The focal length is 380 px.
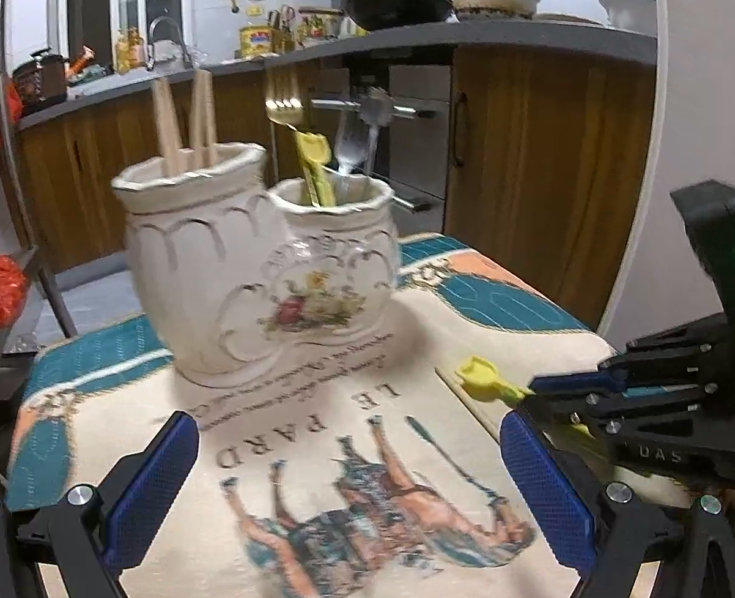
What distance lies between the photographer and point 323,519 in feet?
0.489

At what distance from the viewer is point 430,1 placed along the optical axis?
87.1cm

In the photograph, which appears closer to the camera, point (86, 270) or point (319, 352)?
point (319, 352)

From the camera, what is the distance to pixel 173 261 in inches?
6.38

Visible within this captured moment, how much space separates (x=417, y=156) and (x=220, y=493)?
0.774 meters

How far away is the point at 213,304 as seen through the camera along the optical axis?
0.176 meters

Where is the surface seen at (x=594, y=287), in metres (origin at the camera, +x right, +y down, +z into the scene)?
(0.357, -0.020, 0.513)

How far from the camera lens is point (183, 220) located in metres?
0.157

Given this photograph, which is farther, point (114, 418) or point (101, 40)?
point (101, 40)

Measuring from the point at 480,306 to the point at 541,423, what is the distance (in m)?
0.126

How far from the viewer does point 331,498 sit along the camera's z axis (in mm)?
159

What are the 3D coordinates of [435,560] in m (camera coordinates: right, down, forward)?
(0.031, 0.111, 0.131)

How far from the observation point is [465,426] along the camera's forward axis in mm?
198

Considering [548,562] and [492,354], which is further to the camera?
[492,354]

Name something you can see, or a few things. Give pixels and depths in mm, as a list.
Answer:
- cluttered counter (411, 33): 617 mm
- ceramic holder (252, 277): 184 mm

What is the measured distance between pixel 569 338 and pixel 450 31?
58.0cm

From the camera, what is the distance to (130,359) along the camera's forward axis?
0.229 metres

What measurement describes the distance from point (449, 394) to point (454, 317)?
0.267 ft
